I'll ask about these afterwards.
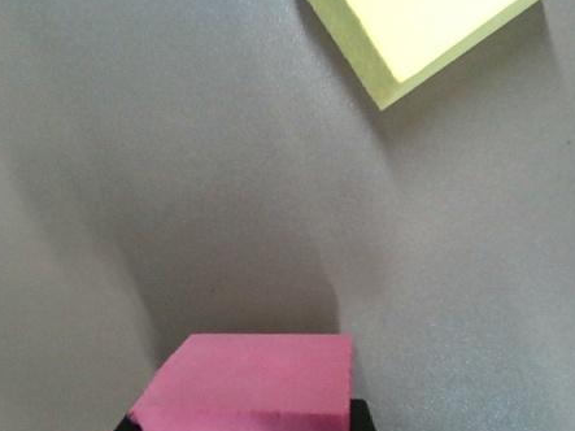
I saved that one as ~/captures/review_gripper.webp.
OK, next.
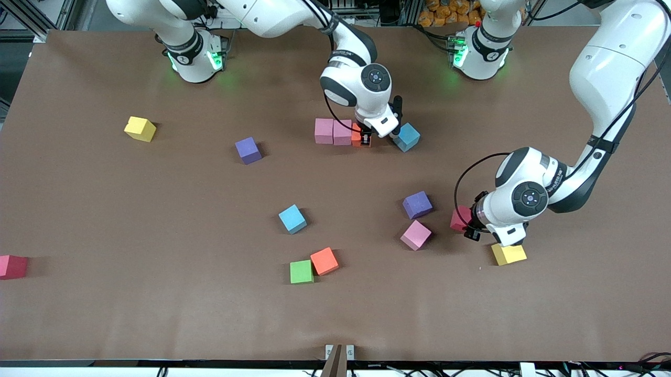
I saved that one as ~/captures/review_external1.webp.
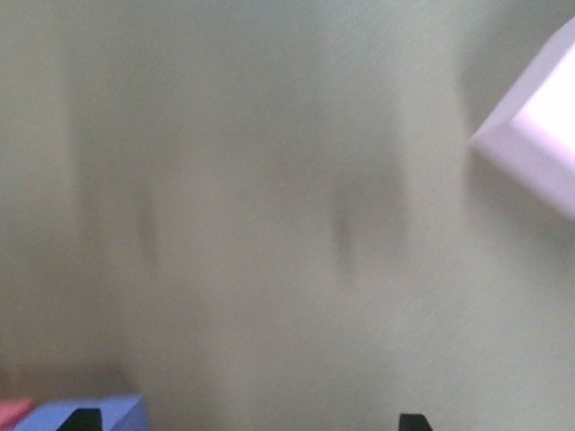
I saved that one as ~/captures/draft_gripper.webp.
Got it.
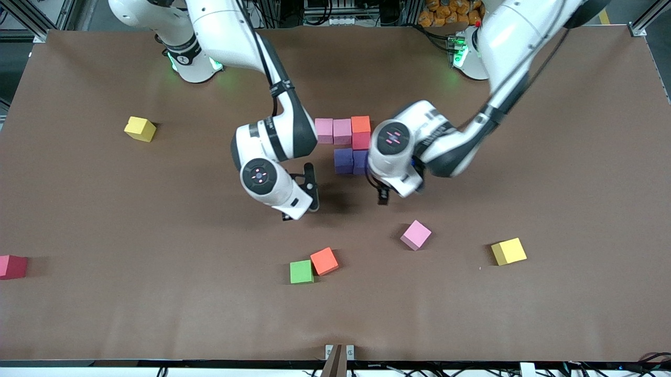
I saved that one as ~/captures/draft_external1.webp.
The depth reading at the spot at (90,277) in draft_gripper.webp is 26.2 cm.
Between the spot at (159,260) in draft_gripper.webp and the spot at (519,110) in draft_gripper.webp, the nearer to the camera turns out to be the spot at (519,110) in draft_gripper.webp.
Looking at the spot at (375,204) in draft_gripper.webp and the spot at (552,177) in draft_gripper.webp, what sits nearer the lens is the spot at (552,177) in draft_gripper.webp.
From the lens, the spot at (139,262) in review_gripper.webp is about 20.1 cm away.
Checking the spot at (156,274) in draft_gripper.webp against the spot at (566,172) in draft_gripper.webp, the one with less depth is the spot at (566,172) in draft_gripper.webp.
